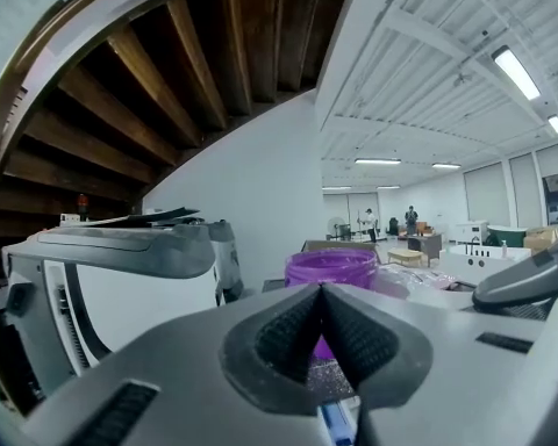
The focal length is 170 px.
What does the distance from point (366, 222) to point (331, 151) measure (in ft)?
8.204

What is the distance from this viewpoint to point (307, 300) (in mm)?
99

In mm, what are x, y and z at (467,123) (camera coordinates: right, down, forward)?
(3199, -1659, 1621)

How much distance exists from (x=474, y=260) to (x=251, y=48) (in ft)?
11.857

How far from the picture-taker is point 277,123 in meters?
1.562

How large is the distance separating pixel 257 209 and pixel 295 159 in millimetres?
599

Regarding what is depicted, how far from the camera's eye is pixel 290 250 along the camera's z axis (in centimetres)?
163.2

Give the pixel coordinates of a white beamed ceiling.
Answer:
(452,21)

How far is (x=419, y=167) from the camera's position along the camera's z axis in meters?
3.458

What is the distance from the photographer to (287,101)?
155.1 cm

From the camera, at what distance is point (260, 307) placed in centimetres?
8.4

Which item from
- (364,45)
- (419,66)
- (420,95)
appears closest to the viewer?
(364,45)

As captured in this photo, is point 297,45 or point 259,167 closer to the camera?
point 297,45

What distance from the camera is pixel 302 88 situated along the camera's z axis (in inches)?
58.41

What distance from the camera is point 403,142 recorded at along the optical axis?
8.748 ft

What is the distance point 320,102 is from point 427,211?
473.3cm

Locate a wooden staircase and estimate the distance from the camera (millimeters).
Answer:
(209, 56), 798 millimeters

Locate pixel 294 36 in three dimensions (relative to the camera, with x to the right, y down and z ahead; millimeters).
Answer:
(37, -1309, 840)

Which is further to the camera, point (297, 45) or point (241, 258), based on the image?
point (241, 258)
